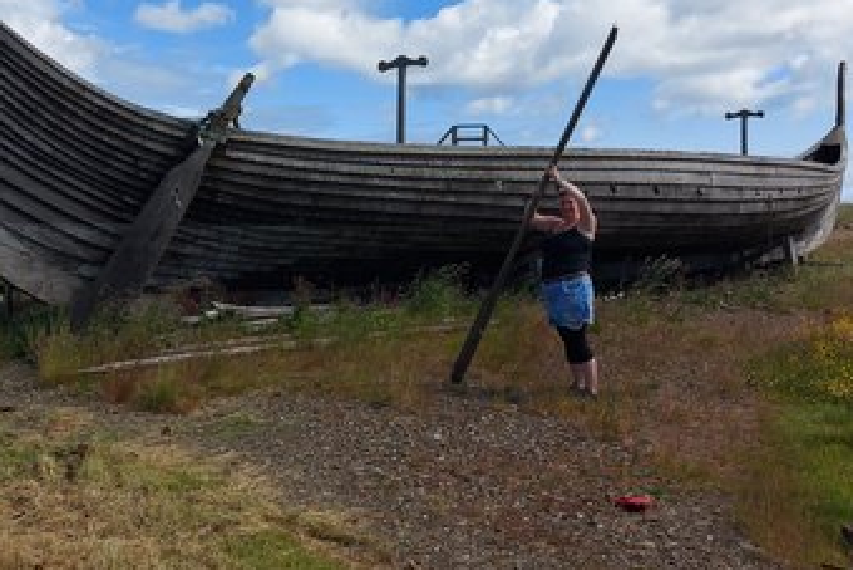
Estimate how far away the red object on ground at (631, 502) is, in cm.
564.1
